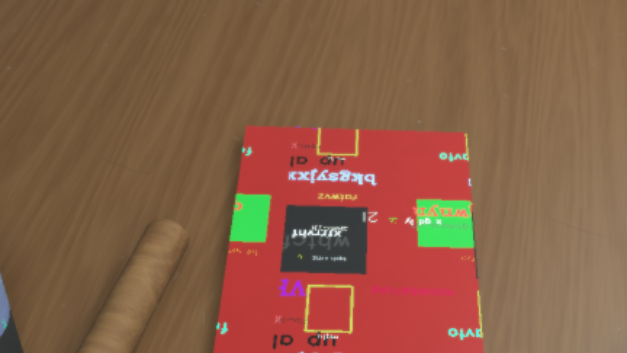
Of the surface at (428,140) and the surface at (455,324), which is a longer way from the camera? the surface at (428,140)
What's the depth of the book at (351,272) in this frame in cm? 60.3 cm
Who is nearer to the camera, the surface at (328,336) or the surface at (273,176)? the surface at (328,336)
How distant is the surface at (164,244) from the book at (351,272) in cm? 10.2 cm
Tell me the distance from the camera to the surface at (539,164). [cm] 68.0 cm
what is distance of the surface at (164,244) to the camera
[cm] 59.9 cm
Checking: how far is the surface at (261,263) from my camera right now in cm? 60.8 cm
